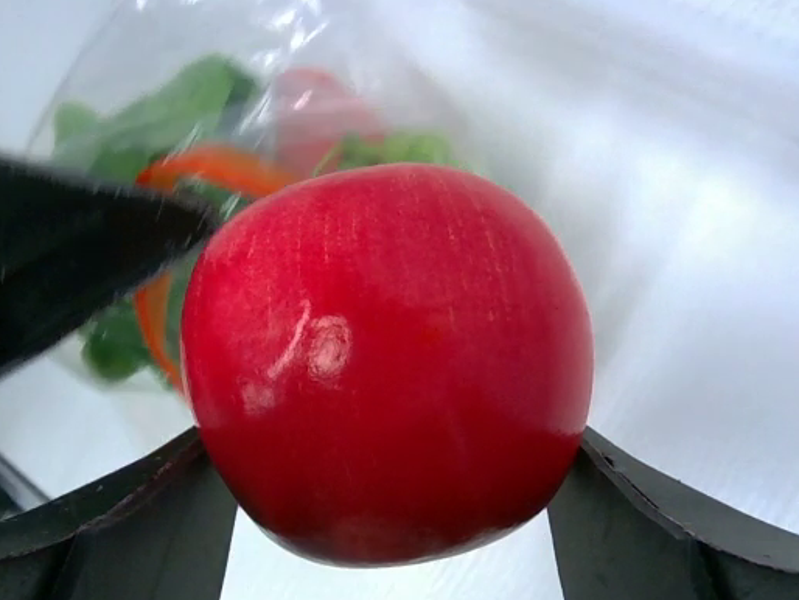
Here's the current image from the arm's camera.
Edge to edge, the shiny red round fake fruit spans 7 centimeters.
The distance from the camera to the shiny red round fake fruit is 9 centimeters.
